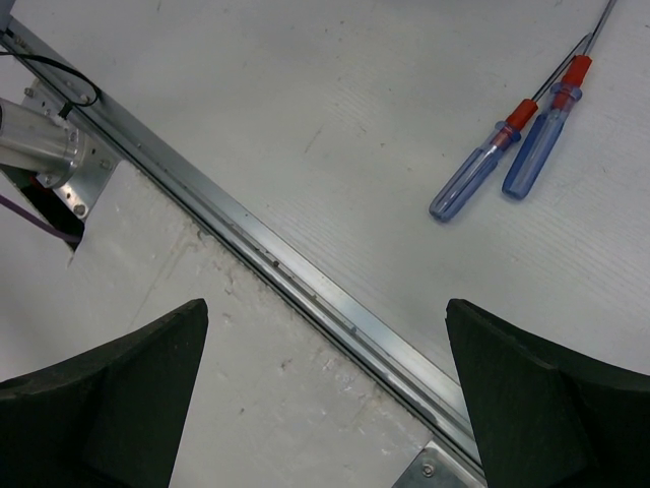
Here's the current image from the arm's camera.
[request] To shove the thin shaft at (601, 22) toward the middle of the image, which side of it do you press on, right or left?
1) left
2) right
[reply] 2
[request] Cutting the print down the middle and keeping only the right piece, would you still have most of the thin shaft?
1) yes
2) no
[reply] 1
